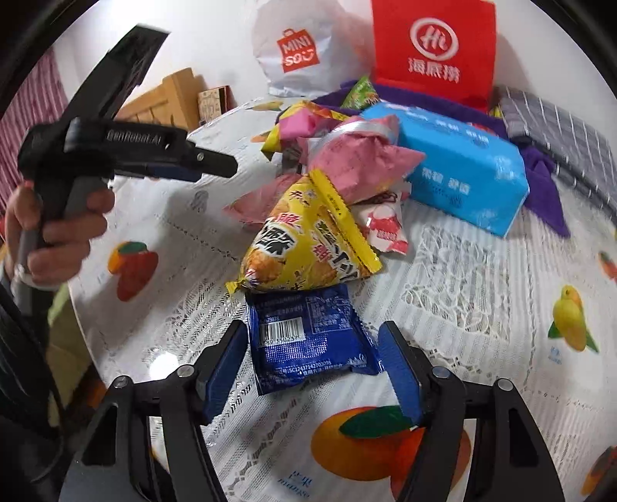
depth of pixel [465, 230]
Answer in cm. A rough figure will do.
I'd estimate 16 cm.
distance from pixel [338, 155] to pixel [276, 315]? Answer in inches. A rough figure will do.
Roughly 4 in.
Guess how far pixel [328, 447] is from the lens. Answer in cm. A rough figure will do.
The camera is 9 cm from pixel [328, 447].
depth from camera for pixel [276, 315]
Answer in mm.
Roughly 120 mm from the viewpoint.
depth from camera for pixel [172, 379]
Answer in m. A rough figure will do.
Approximately 0.07 m.
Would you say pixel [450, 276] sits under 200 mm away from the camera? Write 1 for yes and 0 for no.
1
